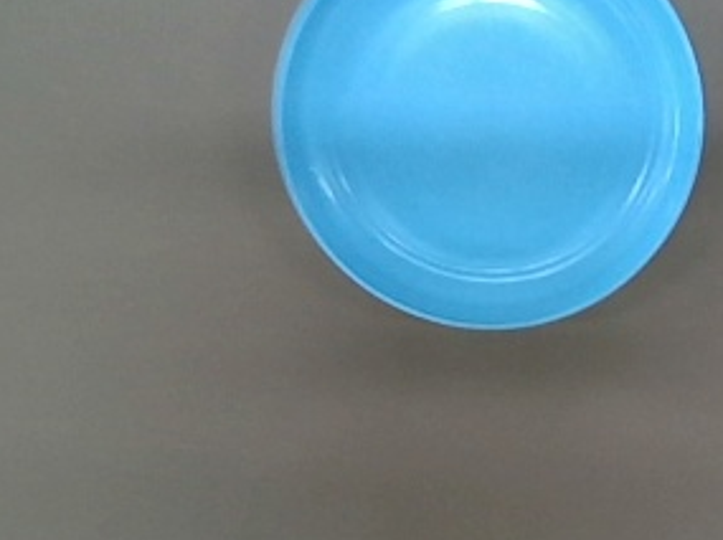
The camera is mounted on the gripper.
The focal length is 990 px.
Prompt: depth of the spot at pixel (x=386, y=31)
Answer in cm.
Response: 46.2 centimeters

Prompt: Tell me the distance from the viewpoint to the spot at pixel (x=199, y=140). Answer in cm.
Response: 49.8 centimeters

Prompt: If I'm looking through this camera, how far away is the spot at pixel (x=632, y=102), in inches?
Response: 17.8 inches

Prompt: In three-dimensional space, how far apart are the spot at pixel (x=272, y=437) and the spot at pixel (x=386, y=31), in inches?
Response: 8.9 inches

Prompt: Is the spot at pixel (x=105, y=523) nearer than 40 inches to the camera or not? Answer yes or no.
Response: yes

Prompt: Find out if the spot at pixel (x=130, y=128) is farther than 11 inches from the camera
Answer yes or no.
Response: yes

